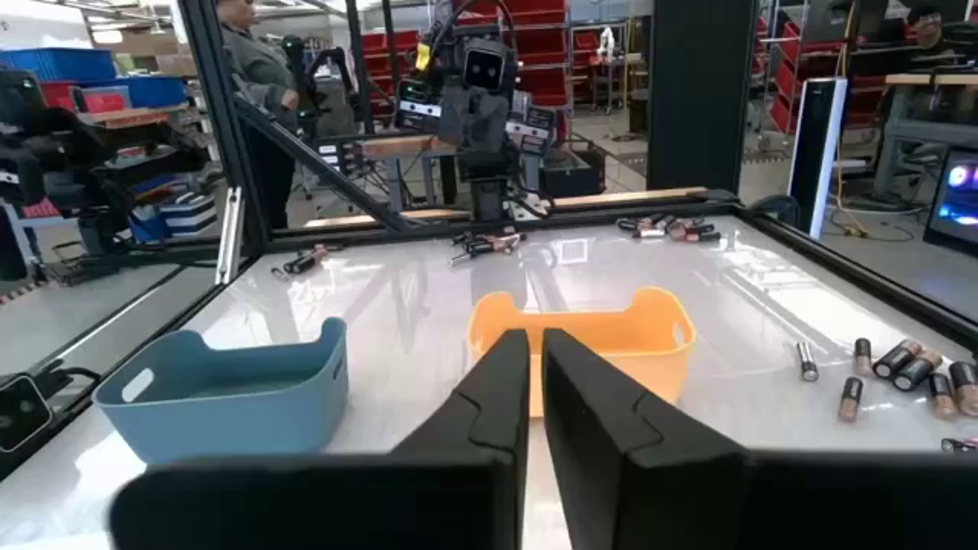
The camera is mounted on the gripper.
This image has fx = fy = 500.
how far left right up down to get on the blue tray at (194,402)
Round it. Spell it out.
Left: seven inches and down: five inches
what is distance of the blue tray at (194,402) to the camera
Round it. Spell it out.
Twelve inches
